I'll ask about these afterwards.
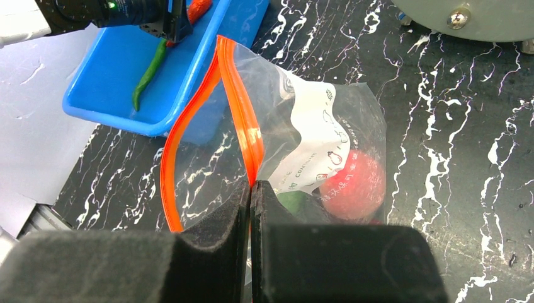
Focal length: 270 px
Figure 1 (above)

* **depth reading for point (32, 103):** 57.2 centimeters.
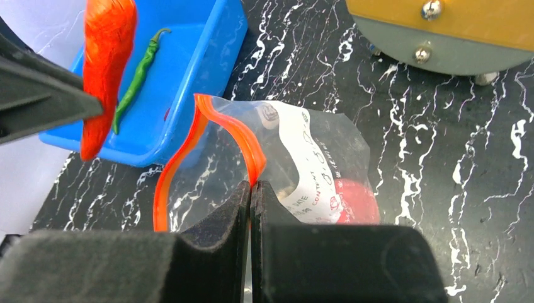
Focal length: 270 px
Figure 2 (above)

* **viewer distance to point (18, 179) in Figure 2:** 58.5 centimeters.
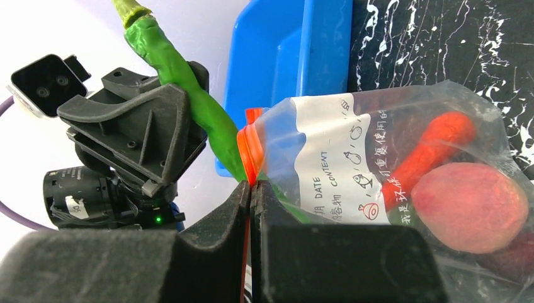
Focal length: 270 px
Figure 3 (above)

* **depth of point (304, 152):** 17.3 centimeters.
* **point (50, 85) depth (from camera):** 22.4 centimeters.
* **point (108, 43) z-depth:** 62.8 centimeters.
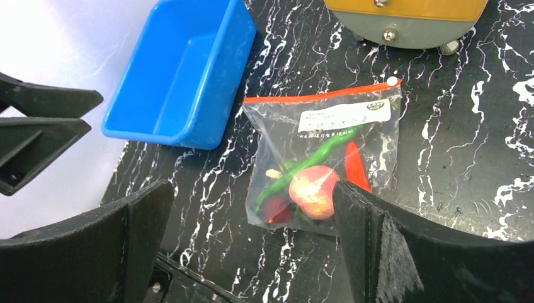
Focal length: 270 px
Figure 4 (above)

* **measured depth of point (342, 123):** 43.8 centimeters.
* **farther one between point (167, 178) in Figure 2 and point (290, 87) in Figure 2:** Point (290, 87) in Figure 2.
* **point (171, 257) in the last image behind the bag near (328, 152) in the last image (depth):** 12.5 centimeters.
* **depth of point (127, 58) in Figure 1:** 57.4 centimeters.
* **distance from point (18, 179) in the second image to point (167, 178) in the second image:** 58.1 centimeters.
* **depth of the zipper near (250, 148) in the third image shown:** 14.2 centimeters.
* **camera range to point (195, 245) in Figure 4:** 54.6 centimeters.
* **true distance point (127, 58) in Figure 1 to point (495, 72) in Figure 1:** 63.5 centimeters.
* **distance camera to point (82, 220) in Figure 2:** 54.3 centimeters.
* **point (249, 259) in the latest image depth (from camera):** 47.9 centimeters.
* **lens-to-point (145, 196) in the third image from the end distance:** 50.8 centimeters.
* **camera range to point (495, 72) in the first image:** 33.3 centimeters.
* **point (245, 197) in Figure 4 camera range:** 52.8 centimeters.
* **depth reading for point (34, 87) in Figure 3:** 21.5 centimeters.
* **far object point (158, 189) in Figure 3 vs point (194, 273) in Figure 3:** Point (158, 189) in Figure 3.
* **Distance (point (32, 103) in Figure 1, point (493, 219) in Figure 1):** 80.9 centimeters.
